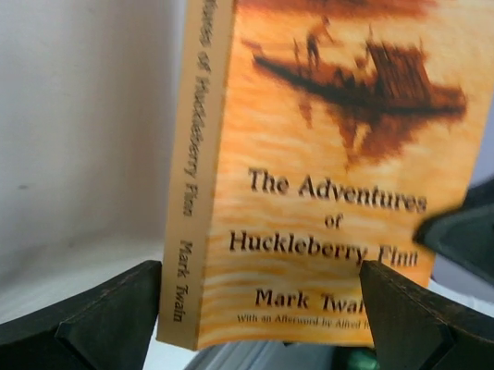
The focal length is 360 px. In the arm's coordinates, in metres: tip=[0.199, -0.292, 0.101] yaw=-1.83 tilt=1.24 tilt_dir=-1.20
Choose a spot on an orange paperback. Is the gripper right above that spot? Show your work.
Orange paperback: pixel (319, 213)
Where the gripper would land: (97, 239)
Error right in the image ≈ 0.008 m
Error up in the image ≈ 0.023 m
Image right, in the arm's axes = (cos(yaw), sin(yaw)) = (cos(-1.83), sin(-1.83)) = (-0.256, -0.967)
Image up, in the arm's axes = (-sin(yaw), cos(yaw)) = (0.967, -0.256)
Move = error right × image right + error up × image up = 0.008 × (-0.256, -0.967) + 0.023 × (0.967, -0.256) = (0.020, -0.014) m
Goal = tip + move = (0.199, -0.292) + (0.020, -0.014) = (0.219, -0.306) m
Length of the move = √(0.020² + (-0.014)²) = 0.024 m
Lined up (within 0.02 m)? 0.024 ≥ 0.02, so no
